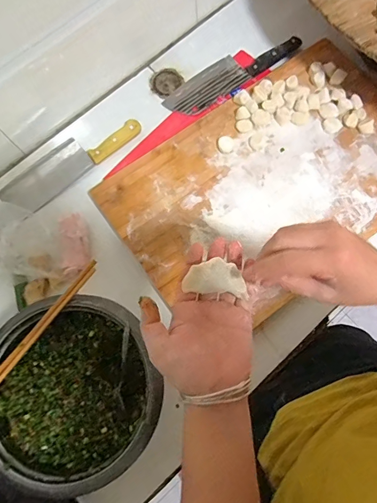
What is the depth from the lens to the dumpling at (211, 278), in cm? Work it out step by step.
Edge pixels: (181, 282), (247, 289)
Real span across the view ≈ 6.3 cm
Span in the image = √((247 - 181)² + (289 - 282)²) = 66 px
Focal length ≈ 370 px
Distance from the camera = focal length × real span / span in the image = 370 × 6.3 / 66 = 35.3 cm
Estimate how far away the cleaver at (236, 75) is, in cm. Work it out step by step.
Edge pixels: (172, 112), (293, 36)
Real span across the view ≈ 29.0 cm
Span in the image = √((293 - 172)² + (112 - 36)²) = 143 px
Distance from the camera = focal length × real span / span in the image = 370 × 29.0 / 143 = 75.0 cm
